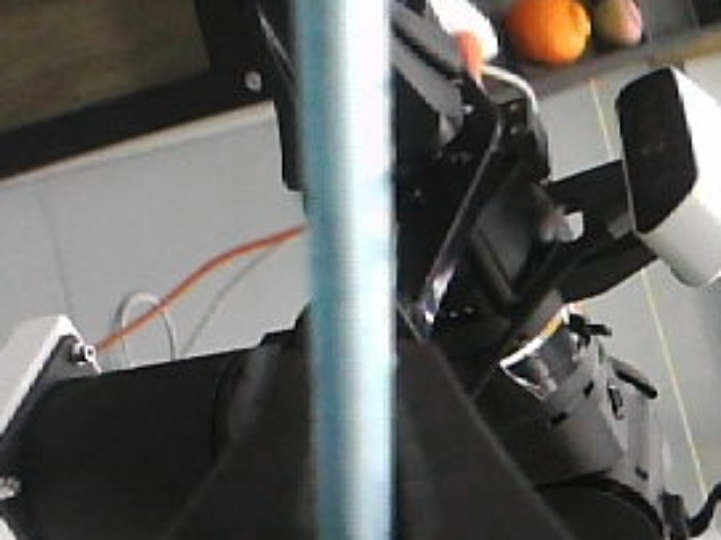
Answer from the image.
Query: Depth check: is the spot at pixel (466, 485) in front of the spot at pixel (496, 203) from the camera's point of view?
Result: yep
Query: What distance is the spot at pixel (405, 461) from the camera at, in inches? Roughly is fine.
Result: 4 in or so.
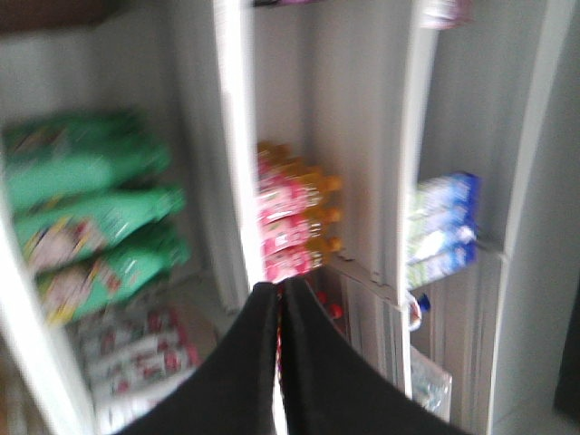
Query: Depth check: is the spot at pixel (73, 230) in front of the spot at pixel (341, 265) from the camera's point of view?
Result: yep
Query: What distance is the spot at pixel (201, 274) from the camera at, in inches? Roughly is fine.
Result: 38 in or so.
